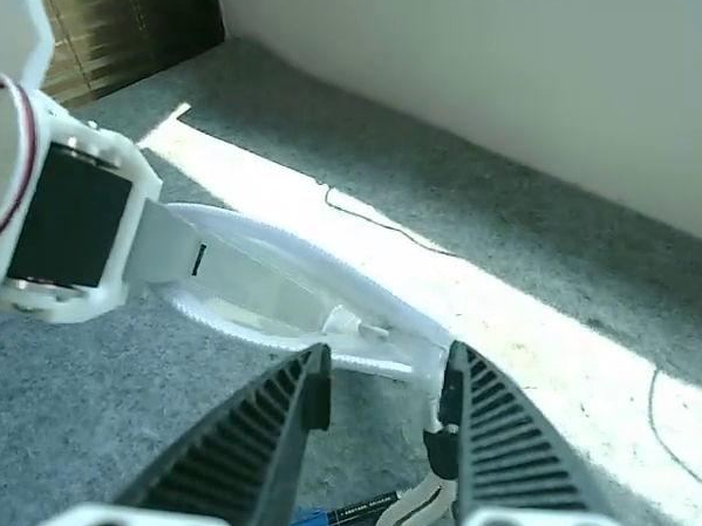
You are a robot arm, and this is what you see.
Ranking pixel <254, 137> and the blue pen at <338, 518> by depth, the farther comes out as pixel <254, 137>.
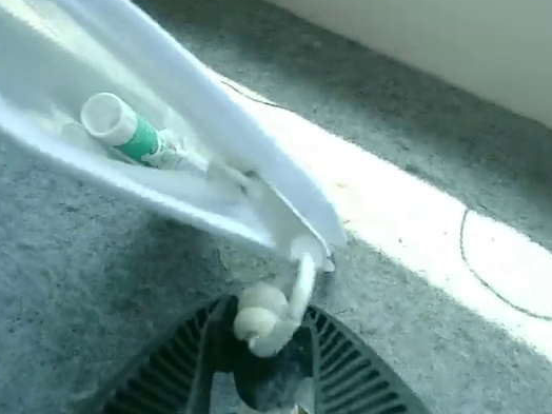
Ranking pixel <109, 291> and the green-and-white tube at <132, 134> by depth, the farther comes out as pixel <109, 291>.
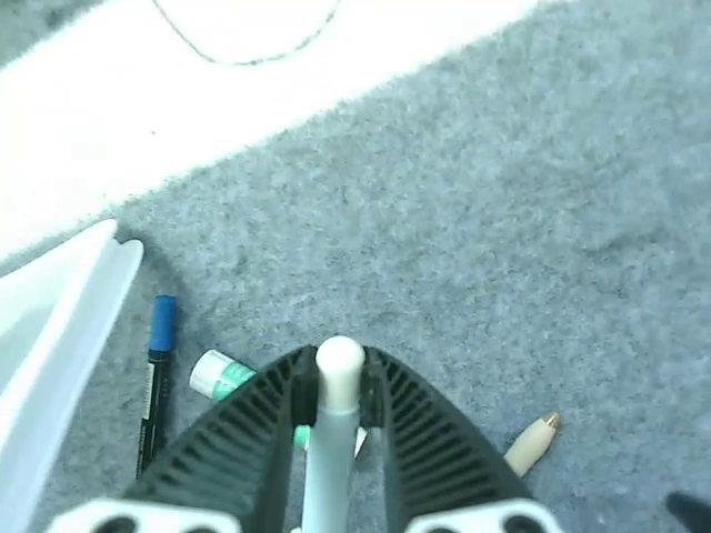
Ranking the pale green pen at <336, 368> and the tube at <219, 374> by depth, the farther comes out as the tube.
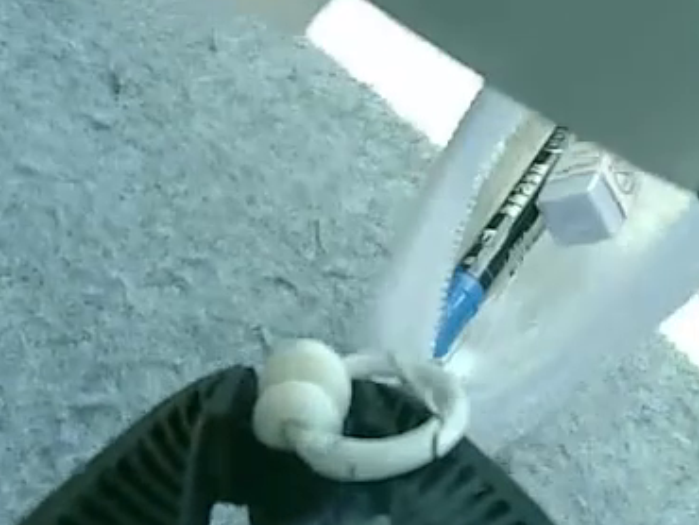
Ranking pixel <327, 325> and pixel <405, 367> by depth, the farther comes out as pixel <327, 325>.
